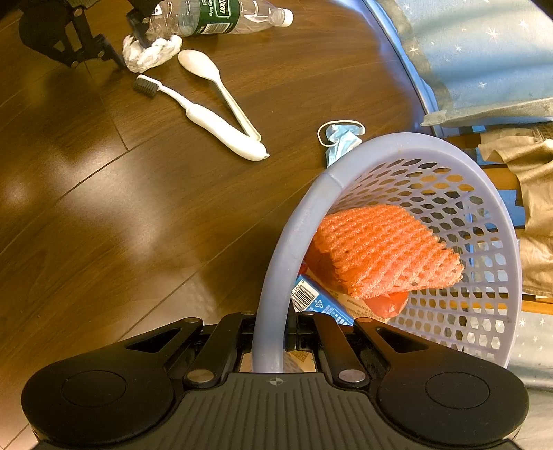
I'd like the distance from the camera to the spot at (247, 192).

Its depth is about 29.8 centimeters.

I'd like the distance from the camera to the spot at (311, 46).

Its depth is about 36.7 centimeters.

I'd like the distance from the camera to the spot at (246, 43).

Its depth is about 29.3 centimeters.

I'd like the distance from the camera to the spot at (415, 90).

Its depth is about 63.0 centimeters.

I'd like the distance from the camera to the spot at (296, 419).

Its depth is about 4.3 centimeters.

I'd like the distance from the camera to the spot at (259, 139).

Its depth is about 30.1 centimeters.

